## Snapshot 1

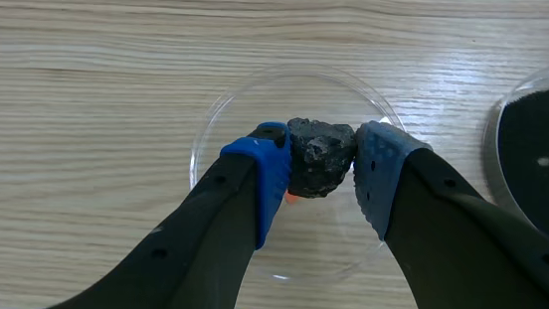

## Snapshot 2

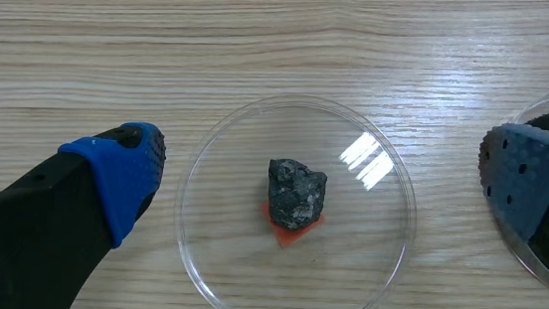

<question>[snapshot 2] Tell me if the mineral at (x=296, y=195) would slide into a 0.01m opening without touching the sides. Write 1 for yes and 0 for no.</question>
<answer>0</answer>
